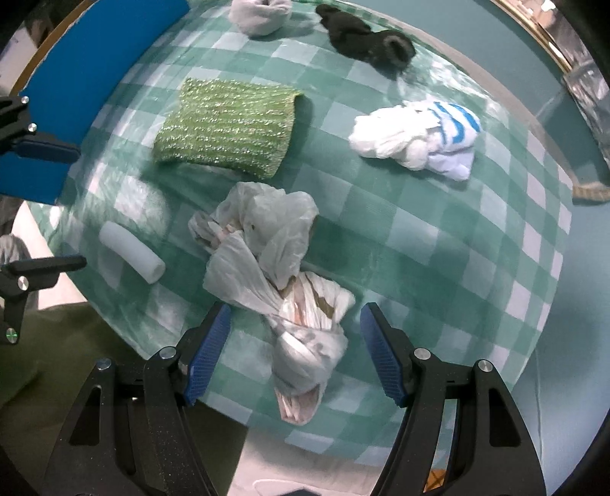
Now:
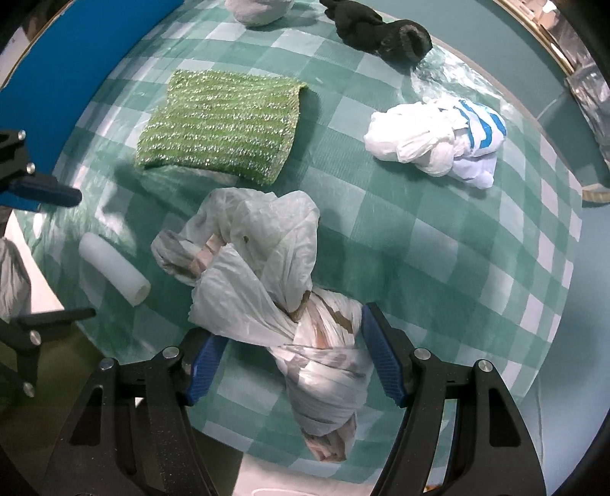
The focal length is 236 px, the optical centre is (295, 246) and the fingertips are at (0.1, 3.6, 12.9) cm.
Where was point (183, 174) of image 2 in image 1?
[195, 170]
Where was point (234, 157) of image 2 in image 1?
[239, 156]
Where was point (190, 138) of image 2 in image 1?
[201, 139]
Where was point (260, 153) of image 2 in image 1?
[261, 152]
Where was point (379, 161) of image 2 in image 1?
[363, 157]
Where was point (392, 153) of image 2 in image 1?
[371, 151]
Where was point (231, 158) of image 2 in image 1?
[237, 157]
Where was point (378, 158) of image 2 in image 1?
[361, 155]
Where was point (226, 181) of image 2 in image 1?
[232, 176]
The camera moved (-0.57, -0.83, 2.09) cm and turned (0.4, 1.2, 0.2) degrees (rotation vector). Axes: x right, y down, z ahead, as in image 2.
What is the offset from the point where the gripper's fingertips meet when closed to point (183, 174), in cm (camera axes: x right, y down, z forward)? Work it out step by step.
Same point in image 1: (195, 170)
Lens distortion: too large to triangulate
Estimated depth ≈ 12.1 cm
Right of the camera ≈ -6.5 cm
Down from the camera ≈ -4.2 cm
From the fingertips = (right, down, depth) - fingertips = (-6.5, -4.2, 12.1) - (0.1, 3.6, 12.9) = (-6.6, -7.8, -0.8) cm
Would closing now pinch that exact spot? no
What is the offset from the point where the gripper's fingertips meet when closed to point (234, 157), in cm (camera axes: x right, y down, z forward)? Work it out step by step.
Same point in image 1: (239, 156)
Lens distortion: small
Without the rotation = (239, 156) rotated by (-0.4, -1.2, -0.2) degrees = (234, 158)
Shift in y = 158 - 157 = 1 px, too small to triangulate
Estimated depth ≈ 11.1 cm
Right of the camera ≈ -3.1 cm
Down from the camera ≈ -4.5 cm
From the fingertips = (right, down, depth) - fingertips = (-3.1, -4.5, 11.1) - (0.1, 3.6, 12.9) = (-3.2, -8.1, -1.8) cm
Would closing now pinch that exact spot? no
